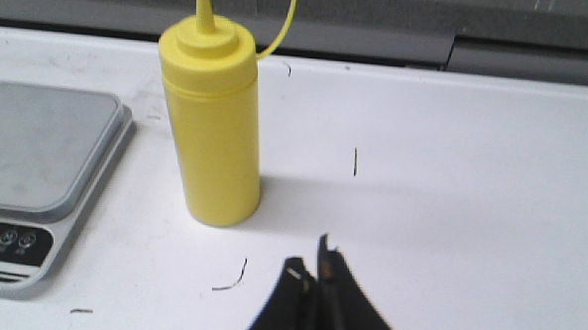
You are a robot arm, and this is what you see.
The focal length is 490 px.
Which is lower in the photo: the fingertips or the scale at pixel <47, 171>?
The fingertips
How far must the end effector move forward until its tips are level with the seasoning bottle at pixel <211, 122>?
21.1 cm
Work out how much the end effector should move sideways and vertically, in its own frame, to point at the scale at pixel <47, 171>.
Left 21.2 cm / down 7.6 cm
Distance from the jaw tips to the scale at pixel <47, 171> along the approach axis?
26.4 cm
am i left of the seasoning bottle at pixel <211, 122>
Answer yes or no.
No
